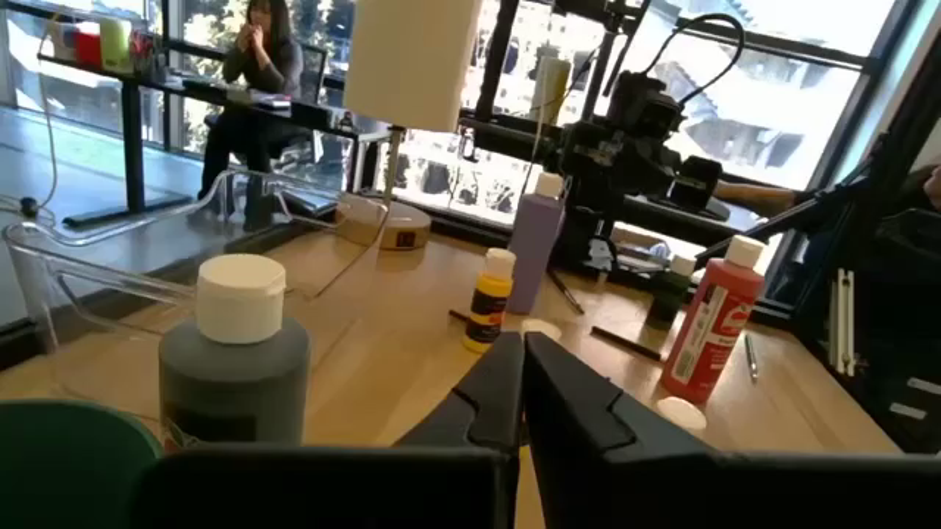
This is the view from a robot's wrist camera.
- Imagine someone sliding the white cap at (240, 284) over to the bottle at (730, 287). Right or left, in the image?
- right
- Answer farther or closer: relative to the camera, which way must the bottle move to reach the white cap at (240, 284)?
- closer
